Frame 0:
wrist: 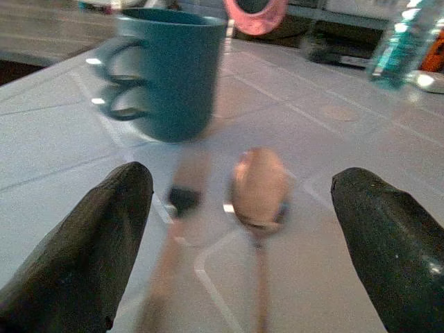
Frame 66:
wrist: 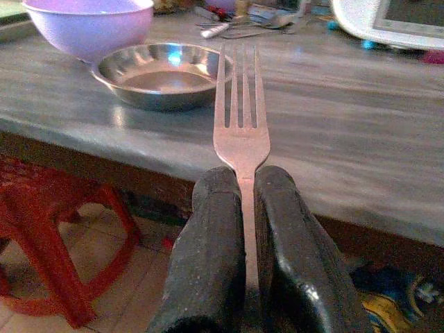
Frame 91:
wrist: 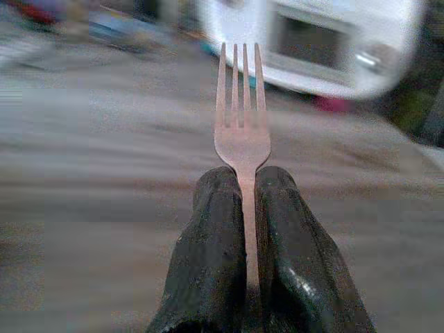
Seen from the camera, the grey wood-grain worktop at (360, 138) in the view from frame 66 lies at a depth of 26.8 cm.
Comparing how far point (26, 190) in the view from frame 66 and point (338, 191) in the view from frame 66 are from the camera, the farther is point (26, 190) in the view from frame 66.
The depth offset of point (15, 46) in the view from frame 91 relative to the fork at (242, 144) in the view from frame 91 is 20.8 cm.
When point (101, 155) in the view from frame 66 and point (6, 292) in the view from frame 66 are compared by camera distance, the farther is point (6, 292) in the view from frame 66.
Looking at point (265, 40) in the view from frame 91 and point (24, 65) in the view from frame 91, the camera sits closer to point (24, 65) in the view from frame 91.
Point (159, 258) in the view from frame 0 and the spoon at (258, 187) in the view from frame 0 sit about 7.3 cm from each other.
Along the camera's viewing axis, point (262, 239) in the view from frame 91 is 7.4 cm out.
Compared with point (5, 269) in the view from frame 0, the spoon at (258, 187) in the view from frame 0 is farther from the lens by 4.6 cm.
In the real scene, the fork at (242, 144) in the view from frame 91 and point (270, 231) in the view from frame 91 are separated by 5.4 cm, point to point.
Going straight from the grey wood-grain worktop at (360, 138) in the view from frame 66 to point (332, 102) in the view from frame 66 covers 7.3 cm.
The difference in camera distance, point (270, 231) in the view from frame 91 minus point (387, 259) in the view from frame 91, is -10.1 cm.
